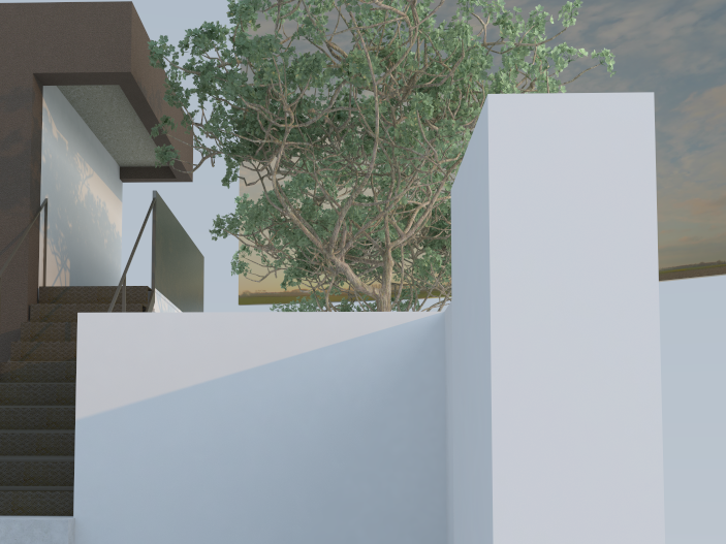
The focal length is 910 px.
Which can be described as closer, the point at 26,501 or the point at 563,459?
the point at 563,459

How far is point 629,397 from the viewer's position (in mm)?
2629

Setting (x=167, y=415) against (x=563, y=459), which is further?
(x=167, y=415)

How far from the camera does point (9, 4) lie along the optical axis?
373 inches

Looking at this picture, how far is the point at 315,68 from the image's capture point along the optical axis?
8143 millimetres

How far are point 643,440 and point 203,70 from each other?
641cm

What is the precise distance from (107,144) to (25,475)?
19.6ft

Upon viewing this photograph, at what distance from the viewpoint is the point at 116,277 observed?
12.4 metres

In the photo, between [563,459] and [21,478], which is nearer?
[563,459]

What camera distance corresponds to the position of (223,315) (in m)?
6.72

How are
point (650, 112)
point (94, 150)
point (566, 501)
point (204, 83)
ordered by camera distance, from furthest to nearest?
point (94, 150), point (204, 83), point (650, 112), point (566, 501)

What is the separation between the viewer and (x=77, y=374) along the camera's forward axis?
21.7 feet

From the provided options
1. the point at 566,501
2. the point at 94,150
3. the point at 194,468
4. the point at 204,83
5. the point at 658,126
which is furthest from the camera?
the point at 658,126

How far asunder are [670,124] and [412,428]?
1468 centimetres

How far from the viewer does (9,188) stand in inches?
358

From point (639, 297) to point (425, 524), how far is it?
13.6 feet

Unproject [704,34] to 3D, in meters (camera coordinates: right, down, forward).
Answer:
(6.82, -4.68, 19.37)

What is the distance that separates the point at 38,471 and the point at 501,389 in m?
5.29

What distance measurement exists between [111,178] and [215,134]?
3125 mm

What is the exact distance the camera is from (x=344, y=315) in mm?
6733

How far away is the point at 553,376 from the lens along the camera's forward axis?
264cm

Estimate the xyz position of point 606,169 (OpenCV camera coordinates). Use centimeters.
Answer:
(71, -29, 276)

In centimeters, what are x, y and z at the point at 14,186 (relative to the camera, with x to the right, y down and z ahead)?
(-346, -85, 910)
